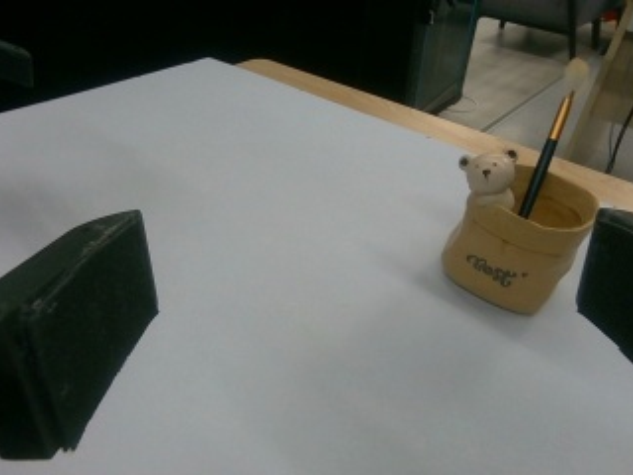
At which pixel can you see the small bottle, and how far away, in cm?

no small bottle visible

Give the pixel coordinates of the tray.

not in frame

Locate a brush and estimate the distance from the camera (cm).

(548, 149), 27.9 centimetres

